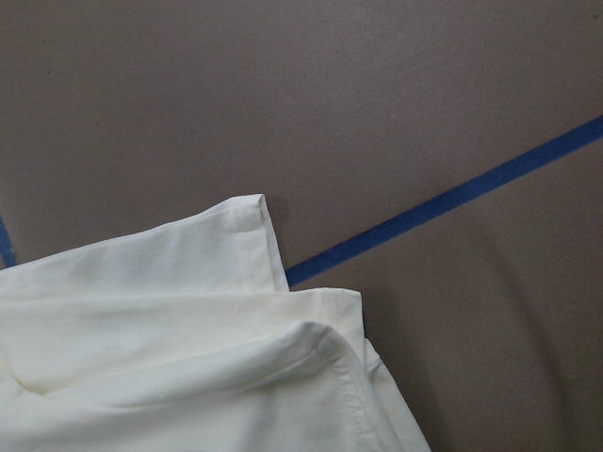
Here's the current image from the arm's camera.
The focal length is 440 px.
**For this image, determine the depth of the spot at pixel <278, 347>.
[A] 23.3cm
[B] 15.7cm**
A

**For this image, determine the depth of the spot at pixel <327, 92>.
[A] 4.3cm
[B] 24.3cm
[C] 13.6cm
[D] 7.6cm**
B

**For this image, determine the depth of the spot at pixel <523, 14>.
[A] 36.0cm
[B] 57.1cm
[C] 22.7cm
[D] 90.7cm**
C

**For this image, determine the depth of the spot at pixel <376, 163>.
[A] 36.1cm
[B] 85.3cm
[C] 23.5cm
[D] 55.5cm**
C

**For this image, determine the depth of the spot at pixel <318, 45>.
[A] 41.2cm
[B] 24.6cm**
B

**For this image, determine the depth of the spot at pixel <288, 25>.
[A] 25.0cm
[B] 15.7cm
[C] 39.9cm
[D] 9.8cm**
A

